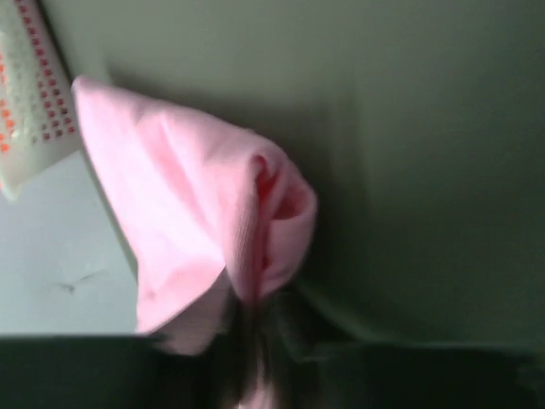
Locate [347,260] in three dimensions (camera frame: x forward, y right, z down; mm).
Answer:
(110, 22, 17)

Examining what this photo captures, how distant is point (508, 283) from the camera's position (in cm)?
7.1

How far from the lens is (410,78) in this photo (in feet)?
0.234

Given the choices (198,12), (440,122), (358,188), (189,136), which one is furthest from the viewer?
(189,136)

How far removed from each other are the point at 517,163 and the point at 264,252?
0.243 ft

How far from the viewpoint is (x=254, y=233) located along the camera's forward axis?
0.116 meters

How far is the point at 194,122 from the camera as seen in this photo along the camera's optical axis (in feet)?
0.503

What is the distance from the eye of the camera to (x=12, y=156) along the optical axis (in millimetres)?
369

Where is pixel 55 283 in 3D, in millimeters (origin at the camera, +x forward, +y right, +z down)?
(688, -417, 151)

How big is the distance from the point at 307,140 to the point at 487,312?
6.0 centimetres

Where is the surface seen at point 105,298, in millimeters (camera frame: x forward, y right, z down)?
(734, -339, 191)

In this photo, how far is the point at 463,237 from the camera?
0.075m

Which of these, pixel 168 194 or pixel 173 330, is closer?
pixel 173 330

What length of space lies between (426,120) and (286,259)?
6.2cm

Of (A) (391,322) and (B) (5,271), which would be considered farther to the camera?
(B) (5,271)

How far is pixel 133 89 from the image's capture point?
0.227 meters

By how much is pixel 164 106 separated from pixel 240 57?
74 mm

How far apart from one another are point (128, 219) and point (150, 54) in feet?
0.409

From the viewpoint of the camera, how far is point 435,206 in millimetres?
78

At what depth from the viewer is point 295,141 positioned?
10.9 centimetres

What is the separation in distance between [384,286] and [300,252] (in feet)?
0.097

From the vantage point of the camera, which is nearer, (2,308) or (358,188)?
(358,188)

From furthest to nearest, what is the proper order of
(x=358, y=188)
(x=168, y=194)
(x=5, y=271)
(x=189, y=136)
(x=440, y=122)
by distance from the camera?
(x=5, y=271)
(x=168, y=194)
(x=189, y=136)
(x=358, y=188)
(x=440, y=122)
